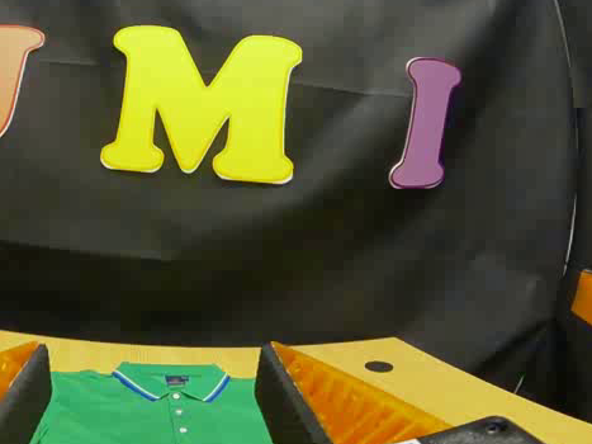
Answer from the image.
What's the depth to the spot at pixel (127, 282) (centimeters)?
Roughly 63.2 centimeters

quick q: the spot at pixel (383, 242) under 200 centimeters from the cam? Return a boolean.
True

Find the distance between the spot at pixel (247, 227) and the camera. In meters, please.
Roughly 0.682 meters

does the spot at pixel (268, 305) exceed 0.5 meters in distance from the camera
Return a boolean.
True

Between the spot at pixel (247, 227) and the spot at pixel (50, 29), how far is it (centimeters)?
Roughly 52.3 centimeters

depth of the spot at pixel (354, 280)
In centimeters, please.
Roughly 77.4 centimeters

